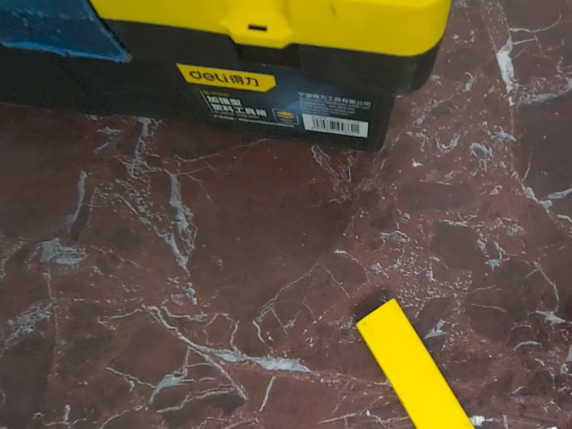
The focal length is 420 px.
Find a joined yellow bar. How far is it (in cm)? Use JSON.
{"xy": [408, 366], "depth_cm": 26.2}
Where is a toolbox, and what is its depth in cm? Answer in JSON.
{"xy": [229, 0], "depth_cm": 16.7}
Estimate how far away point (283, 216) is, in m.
0.298
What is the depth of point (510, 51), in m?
0.327
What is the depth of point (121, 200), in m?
0.299
